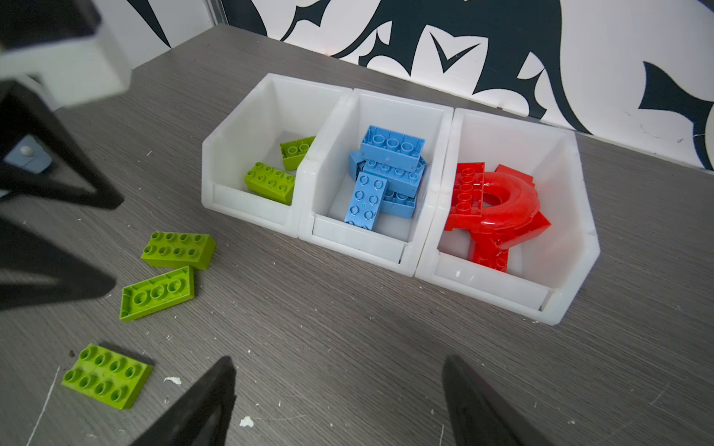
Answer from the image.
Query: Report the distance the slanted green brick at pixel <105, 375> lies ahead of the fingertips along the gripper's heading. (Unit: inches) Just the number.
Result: 3.0
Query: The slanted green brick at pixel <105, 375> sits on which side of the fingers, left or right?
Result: left
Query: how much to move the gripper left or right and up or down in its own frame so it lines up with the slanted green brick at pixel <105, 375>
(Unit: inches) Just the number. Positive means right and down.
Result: -7.9, 4.6
